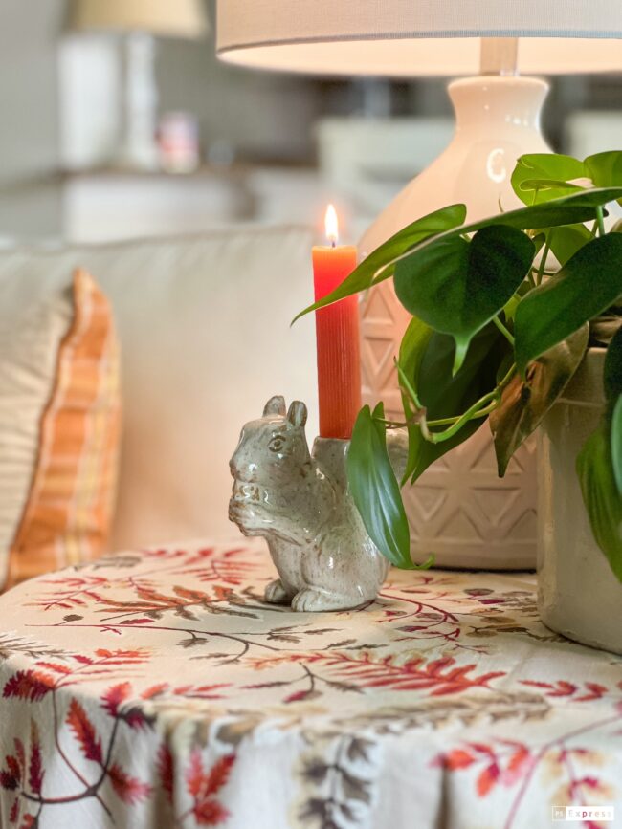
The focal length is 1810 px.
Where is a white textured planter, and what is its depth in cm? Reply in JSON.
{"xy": [566, 524], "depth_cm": 88.8}
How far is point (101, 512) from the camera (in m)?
1.416
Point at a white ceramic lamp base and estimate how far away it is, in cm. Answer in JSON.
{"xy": [466, 473], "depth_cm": 104.3}
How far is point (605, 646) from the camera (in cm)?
87.8
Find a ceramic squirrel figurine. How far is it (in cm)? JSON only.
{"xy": [305, 512], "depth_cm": 93.7}
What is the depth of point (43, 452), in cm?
137.7
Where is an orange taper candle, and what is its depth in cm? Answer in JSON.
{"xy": [336, 337], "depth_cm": 93.1}
